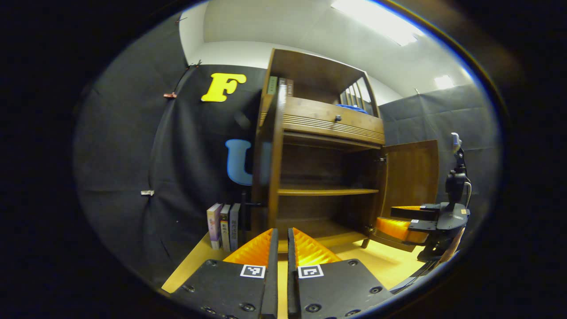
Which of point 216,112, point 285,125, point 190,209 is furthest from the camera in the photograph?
point 216,112

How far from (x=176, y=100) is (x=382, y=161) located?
4.387ft

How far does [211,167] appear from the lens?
2.648 feet

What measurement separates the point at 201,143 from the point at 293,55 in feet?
2.706

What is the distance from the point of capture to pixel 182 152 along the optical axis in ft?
2.446

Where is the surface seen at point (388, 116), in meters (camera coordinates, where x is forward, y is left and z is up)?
(1.155, -1.169, 0.560)

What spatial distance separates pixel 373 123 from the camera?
53.1 centimetres

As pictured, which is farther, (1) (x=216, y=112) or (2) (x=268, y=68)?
(1) (x=216, y=112)

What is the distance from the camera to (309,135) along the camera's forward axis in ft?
1.622

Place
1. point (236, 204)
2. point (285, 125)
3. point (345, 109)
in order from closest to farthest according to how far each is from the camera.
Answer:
1. point (285, 125)
2. point (345, 109)
3. point (236, 204)

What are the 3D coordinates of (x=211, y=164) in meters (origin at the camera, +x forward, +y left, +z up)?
(0.808, 0.443, -0.020)

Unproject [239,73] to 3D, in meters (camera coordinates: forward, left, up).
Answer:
(0.905, 0.345, 0.815)

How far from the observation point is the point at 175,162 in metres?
0.725

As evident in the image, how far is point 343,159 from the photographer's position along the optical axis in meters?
0.848

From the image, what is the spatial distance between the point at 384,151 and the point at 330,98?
0.688m

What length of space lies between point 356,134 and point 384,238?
552mm

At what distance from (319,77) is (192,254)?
1.341m

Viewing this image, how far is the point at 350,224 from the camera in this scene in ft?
2.310

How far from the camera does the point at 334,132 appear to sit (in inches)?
19.50

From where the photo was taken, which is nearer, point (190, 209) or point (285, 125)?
point (285, 125)

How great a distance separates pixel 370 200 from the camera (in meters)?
0.582

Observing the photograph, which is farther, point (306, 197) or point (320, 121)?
point (306, 197)

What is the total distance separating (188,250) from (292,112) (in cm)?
118.6
